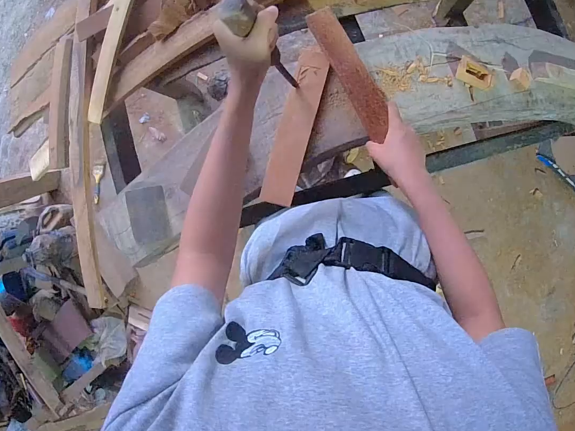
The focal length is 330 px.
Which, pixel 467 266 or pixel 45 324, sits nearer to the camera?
pixel 467 266

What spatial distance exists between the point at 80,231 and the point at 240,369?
580 millimetres

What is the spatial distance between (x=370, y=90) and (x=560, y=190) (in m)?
1.35

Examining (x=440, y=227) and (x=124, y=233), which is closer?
(x=440, y=227)

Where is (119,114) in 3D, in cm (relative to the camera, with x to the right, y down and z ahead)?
(-38.4, -23.1, 65.3)

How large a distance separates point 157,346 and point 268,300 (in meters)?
0.11

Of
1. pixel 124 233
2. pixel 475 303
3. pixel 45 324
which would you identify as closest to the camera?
pixel 475 303

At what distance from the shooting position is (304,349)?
0.22m

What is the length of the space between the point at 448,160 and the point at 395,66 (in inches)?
8.47

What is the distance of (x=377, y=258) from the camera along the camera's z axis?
1.124ft

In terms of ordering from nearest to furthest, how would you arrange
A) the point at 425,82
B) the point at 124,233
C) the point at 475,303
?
1. the point at 475,303
2. the point at 425,82
3. the point at 124,233

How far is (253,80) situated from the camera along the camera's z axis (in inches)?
12.73

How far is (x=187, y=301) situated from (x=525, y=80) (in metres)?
0.59

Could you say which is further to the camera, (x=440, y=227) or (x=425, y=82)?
(x=425, y=82)

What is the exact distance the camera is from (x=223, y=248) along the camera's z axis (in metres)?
0.35

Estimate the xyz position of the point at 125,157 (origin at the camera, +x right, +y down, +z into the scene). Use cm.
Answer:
(-36.3, -13.2, 66.6)

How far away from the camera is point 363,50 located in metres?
0.47

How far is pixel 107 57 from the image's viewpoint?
54.6 centimetres

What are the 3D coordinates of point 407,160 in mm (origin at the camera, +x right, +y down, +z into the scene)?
(156, -72, 402)

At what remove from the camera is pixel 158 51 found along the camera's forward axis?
56.0 centimetres

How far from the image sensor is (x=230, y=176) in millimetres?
346

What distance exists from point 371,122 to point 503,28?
1.124 feet

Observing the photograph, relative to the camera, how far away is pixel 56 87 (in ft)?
1.96
